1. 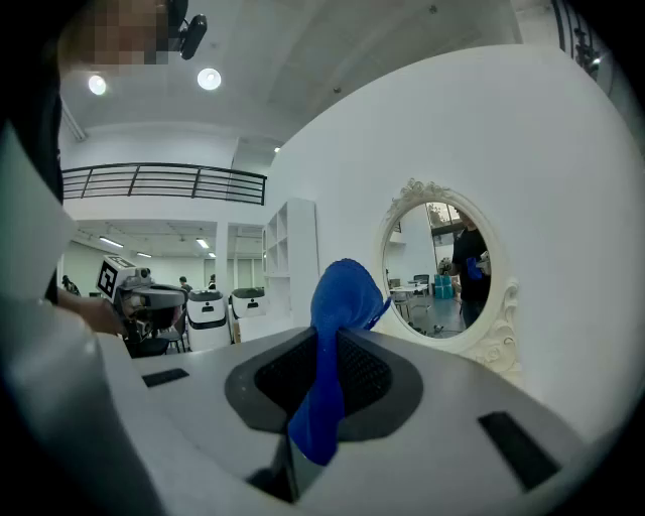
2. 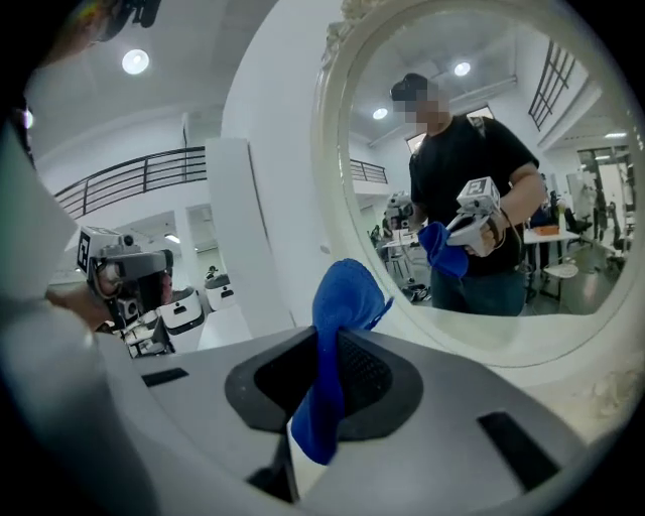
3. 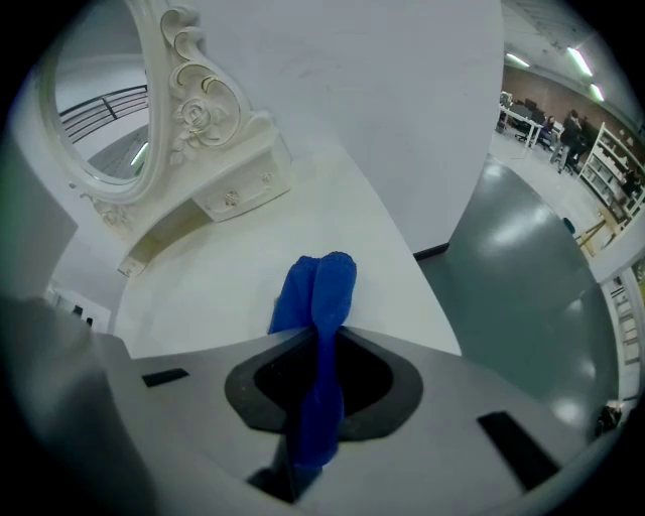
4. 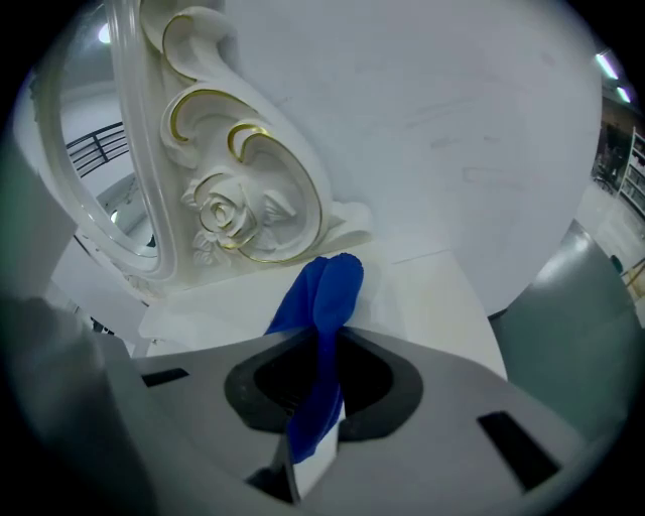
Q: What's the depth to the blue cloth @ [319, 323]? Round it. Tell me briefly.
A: Depth: 0.1 metres.
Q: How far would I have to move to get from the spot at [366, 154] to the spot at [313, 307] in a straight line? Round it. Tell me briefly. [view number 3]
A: About 0.4 metres apart.
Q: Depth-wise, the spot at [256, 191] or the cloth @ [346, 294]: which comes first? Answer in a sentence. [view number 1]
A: The cloth @ [346, 294] is nearer the lens.
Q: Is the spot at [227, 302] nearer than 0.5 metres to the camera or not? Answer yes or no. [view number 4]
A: yes
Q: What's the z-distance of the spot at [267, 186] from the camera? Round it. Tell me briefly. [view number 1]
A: Around 3.2 metres.
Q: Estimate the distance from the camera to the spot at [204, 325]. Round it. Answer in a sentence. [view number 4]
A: The spot at [204, 325] sits about 0.2 metres away.
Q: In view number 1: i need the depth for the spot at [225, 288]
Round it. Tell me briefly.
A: Roughly 2.5 metres.
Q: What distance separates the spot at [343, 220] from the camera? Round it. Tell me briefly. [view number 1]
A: 1.0 metres, roughly.
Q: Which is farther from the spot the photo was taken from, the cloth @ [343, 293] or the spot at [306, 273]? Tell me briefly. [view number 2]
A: the spot at [306, 273]
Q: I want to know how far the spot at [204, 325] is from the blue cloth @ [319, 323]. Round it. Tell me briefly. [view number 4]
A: Best guess: 0.2 metres.
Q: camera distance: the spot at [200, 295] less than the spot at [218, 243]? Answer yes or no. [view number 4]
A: no
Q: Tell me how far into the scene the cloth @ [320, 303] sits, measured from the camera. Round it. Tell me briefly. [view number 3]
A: Depth: 0.1 metres.
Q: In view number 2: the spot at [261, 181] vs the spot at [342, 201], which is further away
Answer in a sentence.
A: The spot at [261, 181] is more distant.
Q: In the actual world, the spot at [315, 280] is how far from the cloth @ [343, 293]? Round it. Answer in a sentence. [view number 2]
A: I get 0.4 metres.
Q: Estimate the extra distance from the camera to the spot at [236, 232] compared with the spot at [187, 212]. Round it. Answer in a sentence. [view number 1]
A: My estimate is 1.2 metres.
